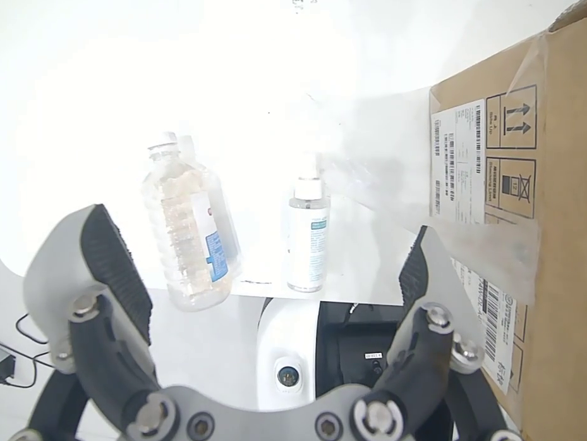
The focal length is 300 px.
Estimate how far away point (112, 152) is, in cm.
35.0
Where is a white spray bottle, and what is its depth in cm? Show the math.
Pixel: (309, 237)
Edges: (303, 292), (311, 154)
Size in pixels = √((311 − 303)² + (292 − 154)²) = 138 px
Real size ≈ 14.3 cm
Distance = focal length × real size / size in pixels = 300 × 14.3 / 138 = 31.1 cm
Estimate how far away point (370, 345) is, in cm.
78.6
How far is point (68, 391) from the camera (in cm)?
7.8
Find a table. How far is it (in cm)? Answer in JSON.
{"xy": [191, 4], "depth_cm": 30.4}
